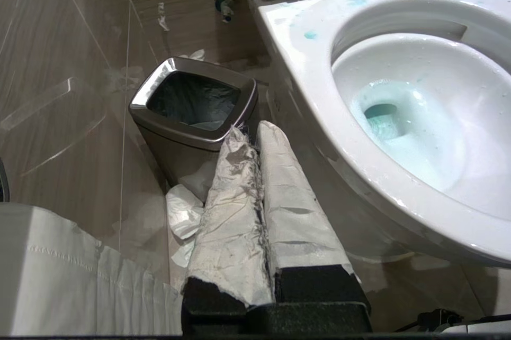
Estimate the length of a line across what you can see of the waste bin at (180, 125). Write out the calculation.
True size ≈ 23.6 cm
Edge pixels: (160, 166), (213, 64)
Size in pixels = √((213 − 160)² + (166 − 64)²) = 115 px
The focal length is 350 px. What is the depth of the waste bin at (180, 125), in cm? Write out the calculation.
Depth = focal length × true size / size in pixels = 350 × 23.6 / 115 = 71.8 cm
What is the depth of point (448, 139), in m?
0.545
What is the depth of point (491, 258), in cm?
33.6
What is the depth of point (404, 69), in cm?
58.4
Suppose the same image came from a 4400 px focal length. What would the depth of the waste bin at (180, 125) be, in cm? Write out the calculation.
Depth = focal length × true size / size in pixels = 4400 × 23.6 / 115 = 903.0 cm
